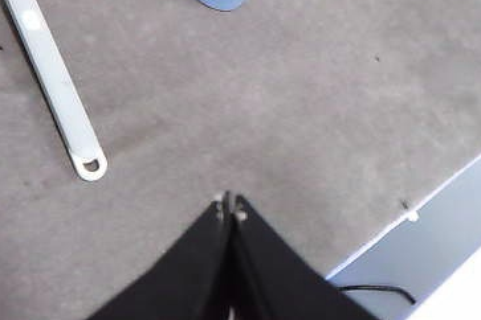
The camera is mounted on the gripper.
Q: Of the two upright gridlines in a rule-of-thirds overlay, which one, right or left, is more distant from the grey handle? Answer in JSON.
A: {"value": "right"}
Q: When the grey handle is dragged toward the photo's centre, which side of it trails, left or right? Answer in JSON.
A: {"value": "left"}
